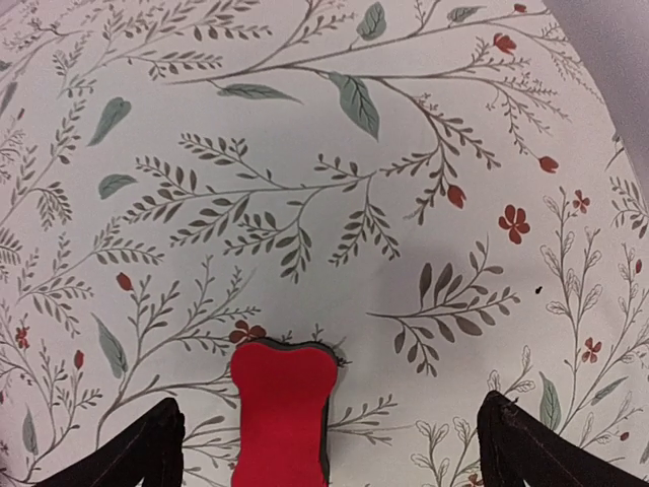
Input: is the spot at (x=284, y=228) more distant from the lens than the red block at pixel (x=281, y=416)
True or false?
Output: true
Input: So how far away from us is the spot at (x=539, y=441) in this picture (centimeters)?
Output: 6.1cm
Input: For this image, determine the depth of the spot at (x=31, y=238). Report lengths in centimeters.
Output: 14.3cm
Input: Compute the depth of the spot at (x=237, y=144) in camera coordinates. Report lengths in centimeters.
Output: 14.8cm
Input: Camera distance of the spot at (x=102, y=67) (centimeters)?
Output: 15.7cm
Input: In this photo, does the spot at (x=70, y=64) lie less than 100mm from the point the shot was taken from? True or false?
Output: false
